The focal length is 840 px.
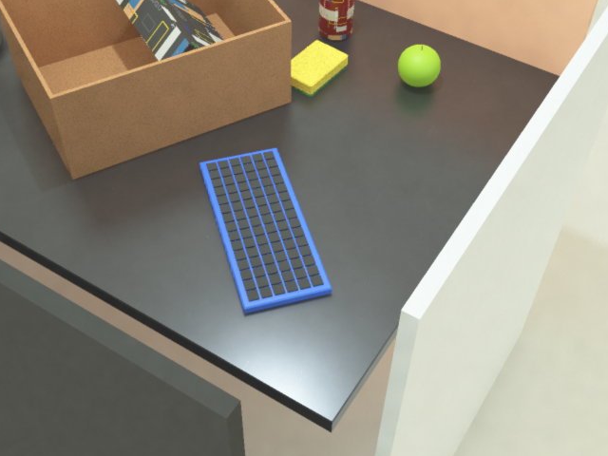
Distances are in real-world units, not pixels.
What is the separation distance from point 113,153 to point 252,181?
0.232m

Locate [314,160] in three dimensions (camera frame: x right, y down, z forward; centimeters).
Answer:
(1.8, -11.3, 139.9)

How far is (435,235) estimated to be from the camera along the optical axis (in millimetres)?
1298

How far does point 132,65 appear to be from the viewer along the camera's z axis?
1.546m

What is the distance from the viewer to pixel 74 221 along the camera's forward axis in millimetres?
1304

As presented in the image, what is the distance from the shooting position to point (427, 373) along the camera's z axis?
101.4 centimetres

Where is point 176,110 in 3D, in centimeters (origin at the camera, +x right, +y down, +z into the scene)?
(-20.7, -19.0, 137.1)

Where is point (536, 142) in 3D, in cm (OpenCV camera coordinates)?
(26.9, -9.8, 97.6)

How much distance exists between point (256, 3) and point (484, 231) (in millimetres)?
712

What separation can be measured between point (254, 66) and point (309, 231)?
11.99 inches

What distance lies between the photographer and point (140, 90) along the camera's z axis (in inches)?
51.40

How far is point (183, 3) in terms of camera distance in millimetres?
1532

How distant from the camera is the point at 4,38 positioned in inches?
62.80

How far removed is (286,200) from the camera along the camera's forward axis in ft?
4.331

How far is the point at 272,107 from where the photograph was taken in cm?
147.9
